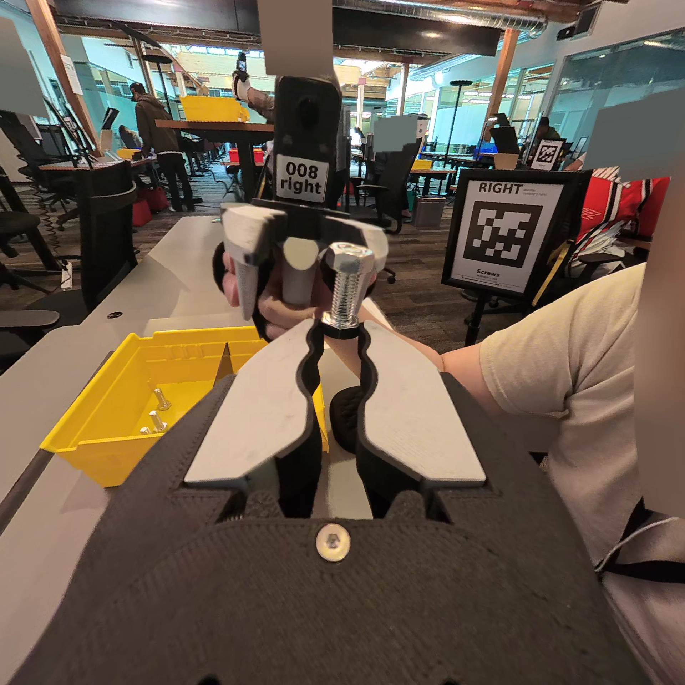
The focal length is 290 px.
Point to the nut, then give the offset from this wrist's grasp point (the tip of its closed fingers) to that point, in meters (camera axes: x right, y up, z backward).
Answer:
(340,326), offset (-0.001, -0.002, 0.020)

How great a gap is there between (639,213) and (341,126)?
155.1 centimetres

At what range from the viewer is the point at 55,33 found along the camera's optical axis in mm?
4009

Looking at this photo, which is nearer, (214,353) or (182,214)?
(214,353)

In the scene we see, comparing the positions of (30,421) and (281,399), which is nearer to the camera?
(281,399)

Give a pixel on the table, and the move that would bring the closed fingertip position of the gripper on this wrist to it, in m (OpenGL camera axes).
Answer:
(178, 274), offset (-0.566, 0.225, -0.847)

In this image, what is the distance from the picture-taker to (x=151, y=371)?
48.7 centimetres

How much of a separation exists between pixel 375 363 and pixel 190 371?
1.612 ft

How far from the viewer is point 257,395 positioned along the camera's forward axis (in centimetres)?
8.6

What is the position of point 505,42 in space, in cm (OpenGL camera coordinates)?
(282.8, 520.0, -499.0)

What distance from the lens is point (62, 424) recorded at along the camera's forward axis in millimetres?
313

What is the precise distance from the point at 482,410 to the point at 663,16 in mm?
7120

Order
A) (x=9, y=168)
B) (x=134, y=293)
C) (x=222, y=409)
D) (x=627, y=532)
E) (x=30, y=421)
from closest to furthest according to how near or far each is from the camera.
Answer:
(x=222, y=409)
(x=627, y=532)
(x=30, y=421)
(x=134, y=293)
(x=9, y=168)

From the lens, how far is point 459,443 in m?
0.07

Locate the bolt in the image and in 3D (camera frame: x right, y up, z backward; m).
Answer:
[344, 293], at (0.001, 0.020, -0.118)

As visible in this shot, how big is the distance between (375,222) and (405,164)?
18.17 inches

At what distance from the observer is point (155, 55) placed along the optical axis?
4101 mm

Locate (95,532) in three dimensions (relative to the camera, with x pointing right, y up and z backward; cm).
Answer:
(-4.8, -3.7, -5.6)

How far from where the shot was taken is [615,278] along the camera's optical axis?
280mm

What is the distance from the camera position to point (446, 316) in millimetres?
2150
